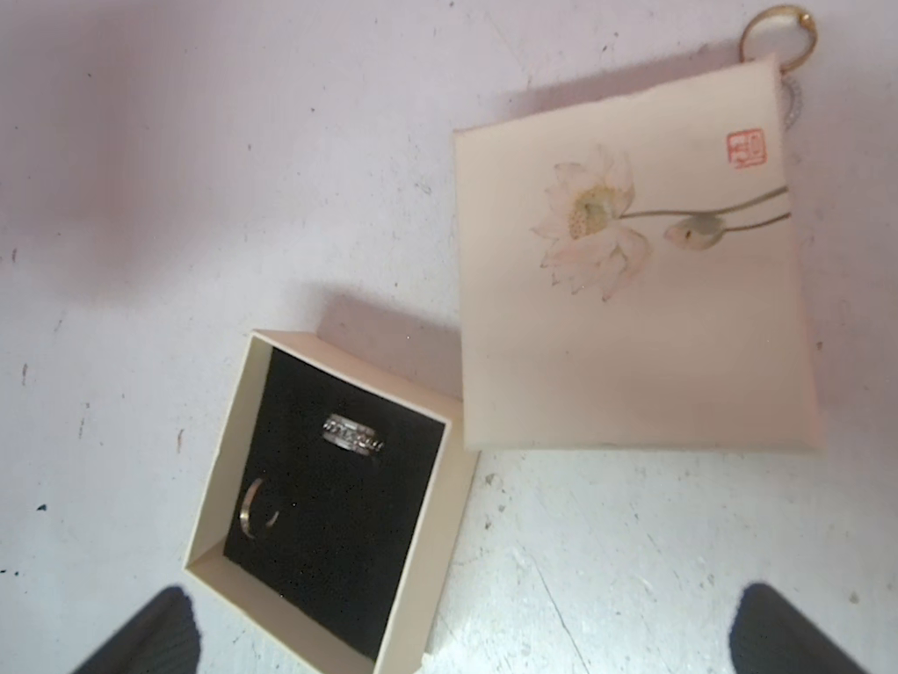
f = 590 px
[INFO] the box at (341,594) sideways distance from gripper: Left 45 mm.
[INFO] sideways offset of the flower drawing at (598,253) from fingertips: Right 35 mm.
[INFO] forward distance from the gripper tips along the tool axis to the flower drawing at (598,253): 85 mm.
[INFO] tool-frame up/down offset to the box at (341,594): Down 94 mm.
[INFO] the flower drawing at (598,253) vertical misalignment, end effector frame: Up 23 mm.
